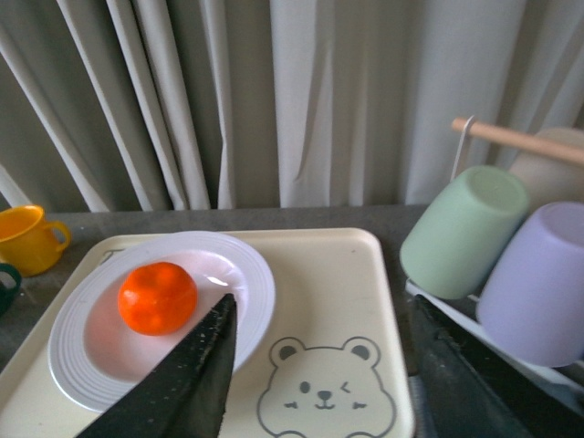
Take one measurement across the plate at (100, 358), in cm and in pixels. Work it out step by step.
Physical size ≈ 21.9 cm
Edges: (48, 349), (273, 281)
Size in the image = √((273 - 48)² + (349 - 281)²) = 235 px
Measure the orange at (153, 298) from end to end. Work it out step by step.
Physical size ≈ 7.4 cm
Edges: (118, 298), (197, 298)
Size in the image = 197 - 118 = 79 px
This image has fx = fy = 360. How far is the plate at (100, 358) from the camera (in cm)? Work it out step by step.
Depth = focal length × physical size / size in the image = 360 × 21.9 / 235 = 33.5 cm
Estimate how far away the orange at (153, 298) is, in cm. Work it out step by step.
Depth = focal length × physical size / size in the image = 360 × 7.4 / 79 = 33.7 cm
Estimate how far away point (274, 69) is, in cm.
41.7
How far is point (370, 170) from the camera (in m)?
0.505
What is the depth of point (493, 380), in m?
0.068
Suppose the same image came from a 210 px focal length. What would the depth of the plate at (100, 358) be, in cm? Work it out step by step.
Depth = focal length × physical size / size in the image = 210 × 21.9 / 235 = 19.6 cm
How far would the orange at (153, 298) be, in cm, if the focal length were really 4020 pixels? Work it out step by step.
Depth = focal length × physical size / size in the image = 4020 × 7.4 / 79 = 376.6 cm
